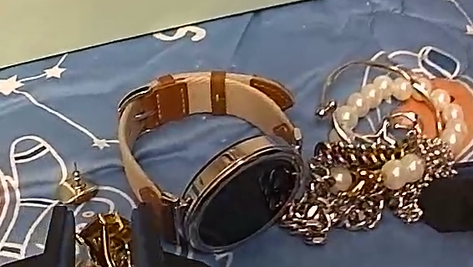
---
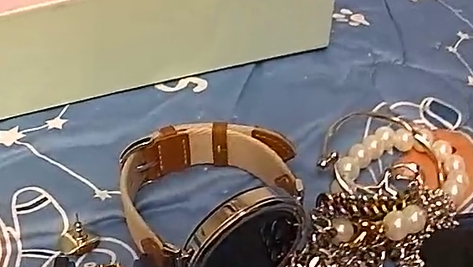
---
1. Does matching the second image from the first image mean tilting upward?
yes
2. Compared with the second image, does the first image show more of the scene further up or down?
down
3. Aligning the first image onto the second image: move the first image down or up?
down
